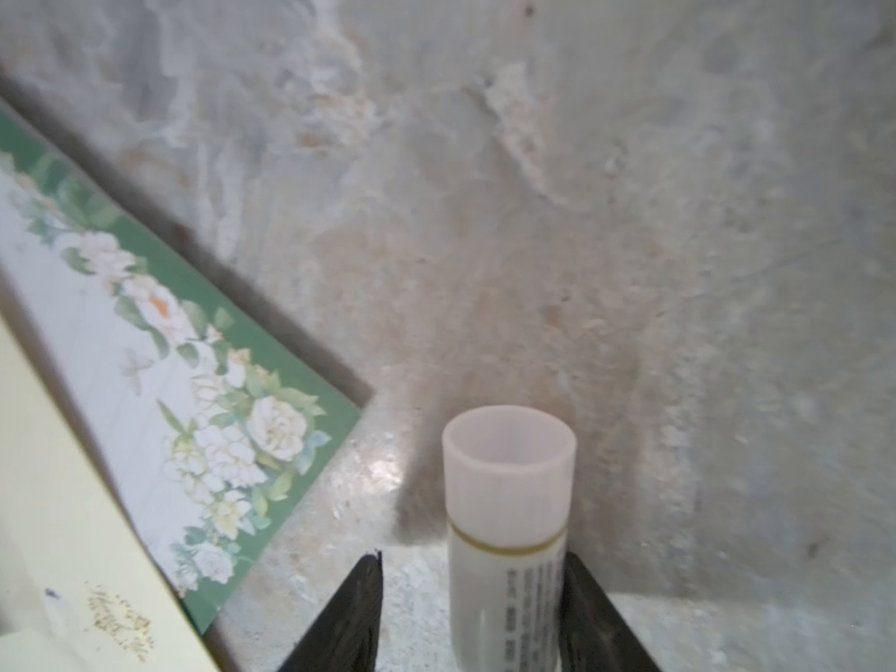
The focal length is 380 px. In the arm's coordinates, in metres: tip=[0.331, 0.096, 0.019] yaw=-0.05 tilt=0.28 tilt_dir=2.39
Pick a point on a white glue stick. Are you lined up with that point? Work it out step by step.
White glue stick: at (511, 633)
Going straight down, the gripper lands at: (456, 577)
Offset right in the image ~ 0.014 m
Offset up in the image ~ 0.001 m
Image right, in the arm's axes = (cos(yaw), sin(yaw)) = (cos(-0.05), sin(-0.05)) = (0.999, -0.050)
Image up, in the arm's axes = (-sin(yaw), cos(yaw)) = (0.050, 0.999)
Move = offset right * image right + offset up * image up = 0.014 * (0.999, -0.050) + 0.001 * (0.050, 0.999) = (0.014, 0.000) m
Target = tip + move = (0.331, 0.096) + (0.014, 0.000) = (0.345, 0.096) m
Length of the move = sqrt(0.014**2 + 0.000**2) = 0.014 m
Lined up (within 0.02 m)? 0.014 < 0.02, so yes
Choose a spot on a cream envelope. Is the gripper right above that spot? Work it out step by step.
Cream envelope: at (59, 598)
Going straight down, the gripper lands at: (456, 577)
Offset right in the image ~ -0.147 m
Offset up in the image ~ -0.039 m
Image right, in the arm's axes = (cos(yaw), sin(yaw)) = (cos(-0.05), sin(-0.05)) = (0.999, -0.050)
Image up, in the arm's axes = (-sin(yaw), cos(yaw)) = (0.050, 0.999)
Move = offset right * image right + offset up * image up = -0.147 * (0.999, -0.050) + (-0.039) * (0.050, 0.999) = (-0.149, -0.032) m
Target = tip + move = (0.331, 0.096) + (-0.149, -0.032) = (0.182, 0.064) m
Length of the move = sqrt((-0.149)**2 + (-0.032)**2) = 0.152 m
Lined up (within 0.02 m)? 0.152 >= 0.02, so no
